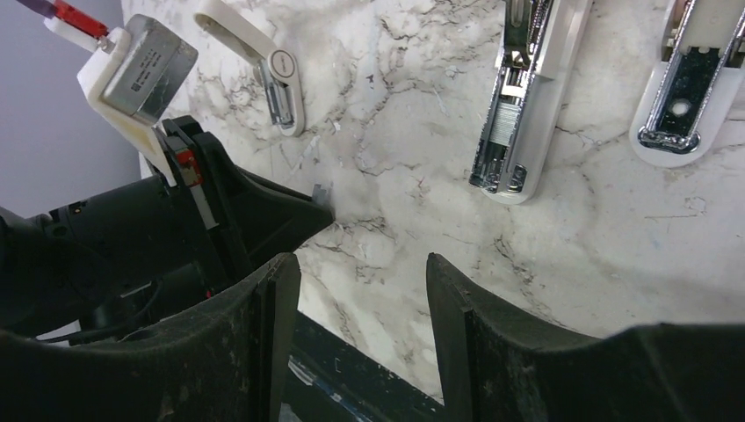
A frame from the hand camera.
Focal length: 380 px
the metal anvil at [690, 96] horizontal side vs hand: Right
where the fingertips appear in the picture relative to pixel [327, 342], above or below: Above
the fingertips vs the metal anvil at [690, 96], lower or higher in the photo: Lower
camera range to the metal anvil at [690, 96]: 133 mm
